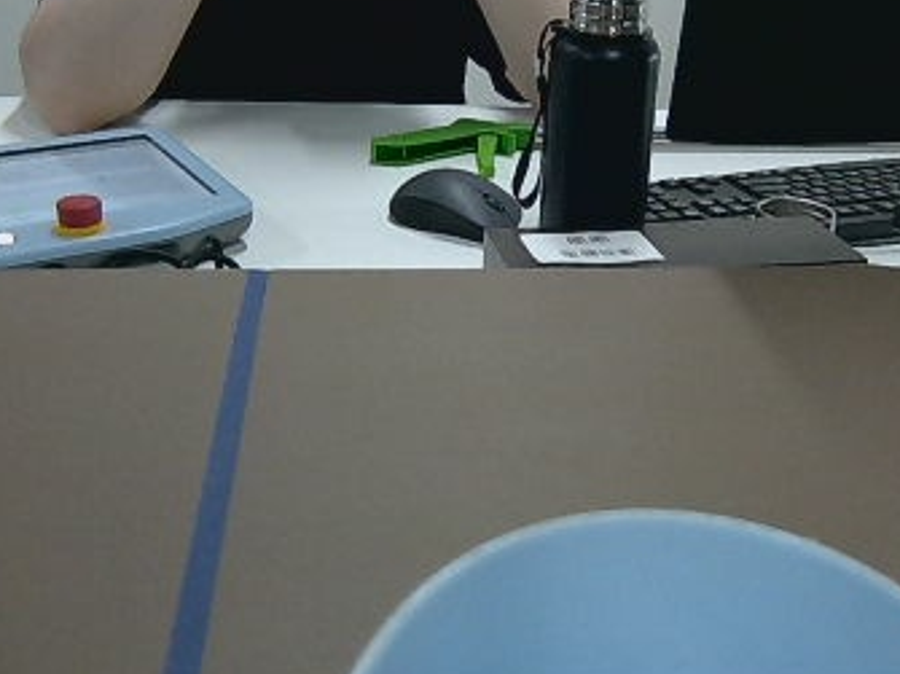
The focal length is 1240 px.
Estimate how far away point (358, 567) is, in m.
0.39
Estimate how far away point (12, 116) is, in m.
1.16
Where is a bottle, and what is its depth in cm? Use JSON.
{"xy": [603, 63], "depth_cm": 76.2}
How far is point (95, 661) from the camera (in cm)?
34.8
